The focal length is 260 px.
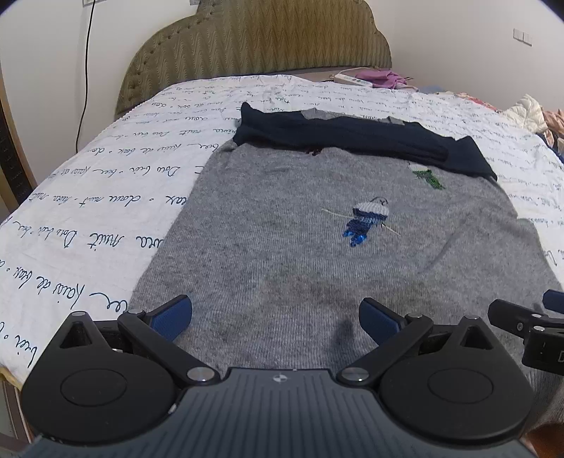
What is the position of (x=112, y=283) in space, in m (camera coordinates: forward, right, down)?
(0.181, -0.134, 0.038)

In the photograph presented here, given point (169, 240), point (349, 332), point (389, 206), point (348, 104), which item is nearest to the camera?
point (349, 332)

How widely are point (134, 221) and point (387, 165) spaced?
31.1cm

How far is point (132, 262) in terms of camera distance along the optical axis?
19.7cm

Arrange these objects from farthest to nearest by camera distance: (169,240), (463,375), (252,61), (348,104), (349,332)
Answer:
(252,61), (348,104), (169,240), (349,332), (463,375)

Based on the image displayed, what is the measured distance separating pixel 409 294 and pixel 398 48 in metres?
2.43

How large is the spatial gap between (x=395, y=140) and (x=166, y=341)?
0.39m

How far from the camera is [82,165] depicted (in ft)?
1.06

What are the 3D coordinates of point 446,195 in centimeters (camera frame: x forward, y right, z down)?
(26.9, 20.3, -5.0)

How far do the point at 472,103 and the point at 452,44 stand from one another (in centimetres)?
136.6

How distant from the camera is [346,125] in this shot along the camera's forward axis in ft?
1.21

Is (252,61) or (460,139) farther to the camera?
(252,61)

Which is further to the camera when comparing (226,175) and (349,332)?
(226,175)

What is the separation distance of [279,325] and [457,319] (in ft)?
0.42

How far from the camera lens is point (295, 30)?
3.434ft

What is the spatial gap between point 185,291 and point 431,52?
238.2 cm

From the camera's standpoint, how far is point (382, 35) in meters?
1.52

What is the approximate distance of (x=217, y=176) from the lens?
0.28 m

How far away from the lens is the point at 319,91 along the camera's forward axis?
2.068 feet

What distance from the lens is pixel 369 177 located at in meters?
0.29

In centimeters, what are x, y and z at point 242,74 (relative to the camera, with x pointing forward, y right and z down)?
(102.4, -16.4, -73.2)

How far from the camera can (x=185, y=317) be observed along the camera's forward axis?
0.13 m

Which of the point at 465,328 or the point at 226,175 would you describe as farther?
the point at 226,175
